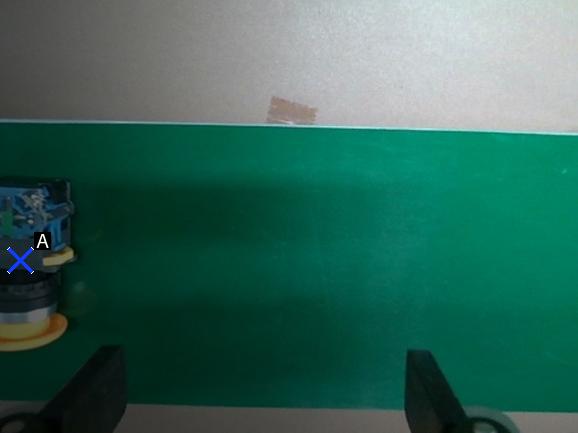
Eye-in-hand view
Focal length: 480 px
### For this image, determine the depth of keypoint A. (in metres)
approx. 0.220 m

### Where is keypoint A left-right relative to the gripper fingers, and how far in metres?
0.119 m left

